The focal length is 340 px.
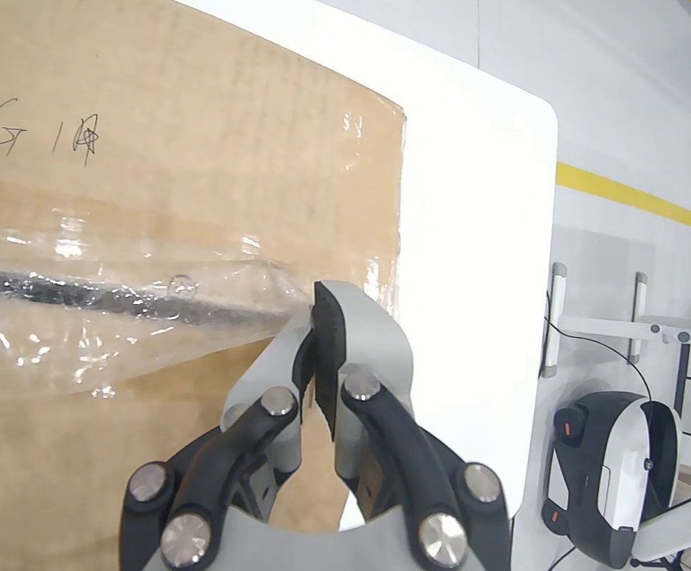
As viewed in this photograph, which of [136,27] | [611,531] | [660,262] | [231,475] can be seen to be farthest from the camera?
[660,262]

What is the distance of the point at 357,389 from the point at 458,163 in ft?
1.296

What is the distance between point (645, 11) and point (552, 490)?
2.605 m

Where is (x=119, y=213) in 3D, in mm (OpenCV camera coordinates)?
(-76, -23, 111)

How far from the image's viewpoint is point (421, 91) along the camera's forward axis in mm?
387

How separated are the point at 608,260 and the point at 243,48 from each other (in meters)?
2.009

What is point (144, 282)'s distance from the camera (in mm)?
110

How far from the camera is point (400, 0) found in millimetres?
1115

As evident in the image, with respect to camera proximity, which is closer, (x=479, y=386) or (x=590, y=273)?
(x=479, y=386)

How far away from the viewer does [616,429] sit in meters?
1.163

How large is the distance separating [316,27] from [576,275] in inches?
63.90

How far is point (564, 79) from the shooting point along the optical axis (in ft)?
4.990

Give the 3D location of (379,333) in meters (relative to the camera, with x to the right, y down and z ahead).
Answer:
(0.008, 0.014, 0.088)

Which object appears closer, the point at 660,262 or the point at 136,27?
the point at 136,27

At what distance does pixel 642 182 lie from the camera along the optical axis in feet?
6.035

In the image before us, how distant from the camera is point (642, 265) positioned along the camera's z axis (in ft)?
6.025

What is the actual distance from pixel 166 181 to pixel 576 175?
185.2 cm

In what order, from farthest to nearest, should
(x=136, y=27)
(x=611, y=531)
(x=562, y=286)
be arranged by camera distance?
1. (x=562, y=286)
2. (x=611, y=531)
3. (x=136, y=27)

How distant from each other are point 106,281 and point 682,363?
2.790m

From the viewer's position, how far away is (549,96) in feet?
4.810

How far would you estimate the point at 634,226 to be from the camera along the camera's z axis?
5.882 ft

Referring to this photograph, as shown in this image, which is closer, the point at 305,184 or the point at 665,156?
the point at 305,184

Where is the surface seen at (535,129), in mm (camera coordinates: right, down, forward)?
(257, -207, 476)
